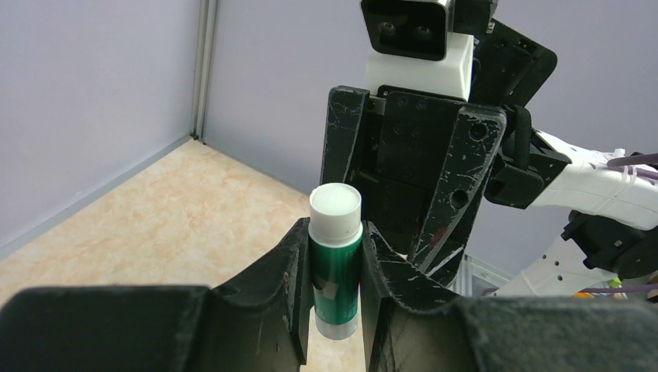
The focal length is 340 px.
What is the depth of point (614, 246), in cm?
39.8
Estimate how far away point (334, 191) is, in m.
0.116
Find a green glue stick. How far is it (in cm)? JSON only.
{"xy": [334, 226], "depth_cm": 10.9}
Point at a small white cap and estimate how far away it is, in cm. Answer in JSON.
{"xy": [334, 199], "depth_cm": 11.2}
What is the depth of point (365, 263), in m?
0.107
